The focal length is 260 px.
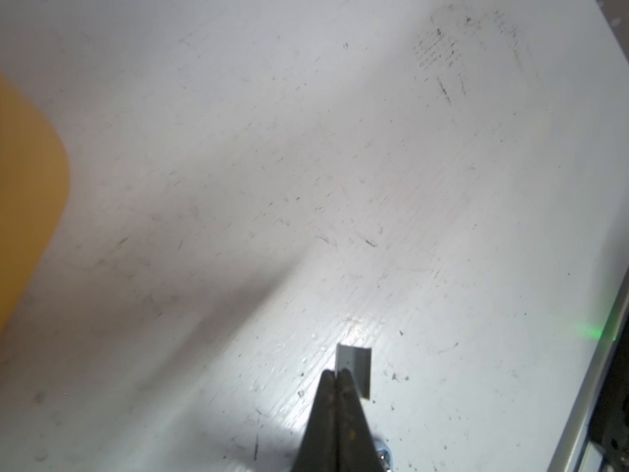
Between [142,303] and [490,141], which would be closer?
[142,303]

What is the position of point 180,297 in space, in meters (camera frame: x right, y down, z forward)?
(-0.065, 0.028, 0.137)

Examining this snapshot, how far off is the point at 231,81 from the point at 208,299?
0.111m

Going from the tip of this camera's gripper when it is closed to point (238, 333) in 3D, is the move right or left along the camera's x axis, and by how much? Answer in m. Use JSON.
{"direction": "left", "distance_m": 0.046}

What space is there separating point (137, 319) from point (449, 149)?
0.216m

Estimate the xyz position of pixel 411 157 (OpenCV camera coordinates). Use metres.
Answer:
(0.069, -0.052, 0.181)

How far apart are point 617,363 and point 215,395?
34.0cm

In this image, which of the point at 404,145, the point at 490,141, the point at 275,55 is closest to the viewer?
the point at 275,55

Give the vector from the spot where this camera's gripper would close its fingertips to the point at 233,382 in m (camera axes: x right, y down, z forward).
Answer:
(-0.047, 0.021, 0.046)

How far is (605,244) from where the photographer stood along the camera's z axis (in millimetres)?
240

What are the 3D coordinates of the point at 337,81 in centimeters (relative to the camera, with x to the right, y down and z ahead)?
(1.5, -9.3, 16.8)

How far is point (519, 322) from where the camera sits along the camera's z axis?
0.200 metres

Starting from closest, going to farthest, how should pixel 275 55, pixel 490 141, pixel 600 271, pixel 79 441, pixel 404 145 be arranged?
pixel 79 441 < pixel 275 55 < pixel 404 145 < pixel 490 141 < pixel 600 271

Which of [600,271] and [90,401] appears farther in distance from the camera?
[600,271]

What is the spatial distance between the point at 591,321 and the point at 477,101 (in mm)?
215

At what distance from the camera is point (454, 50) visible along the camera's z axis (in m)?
0.199

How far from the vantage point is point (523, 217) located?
20.9cm

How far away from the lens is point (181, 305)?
0.449 feet

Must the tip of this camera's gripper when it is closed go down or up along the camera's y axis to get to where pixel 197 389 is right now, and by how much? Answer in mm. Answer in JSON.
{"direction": "down", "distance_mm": 22}

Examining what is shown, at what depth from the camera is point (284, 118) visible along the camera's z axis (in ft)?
0.516

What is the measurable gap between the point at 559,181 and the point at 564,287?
89 millimetres

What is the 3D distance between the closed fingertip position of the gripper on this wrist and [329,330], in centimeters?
6.2

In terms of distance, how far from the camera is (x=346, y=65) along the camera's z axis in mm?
171

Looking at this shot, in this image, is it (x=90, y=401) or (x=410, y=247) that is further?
(x=410, y=247)

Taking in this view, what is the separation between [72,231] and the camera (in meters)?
0.127

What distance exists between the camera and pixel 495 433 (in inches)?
7.37

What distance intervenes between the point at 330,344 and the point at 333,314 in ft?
0.053
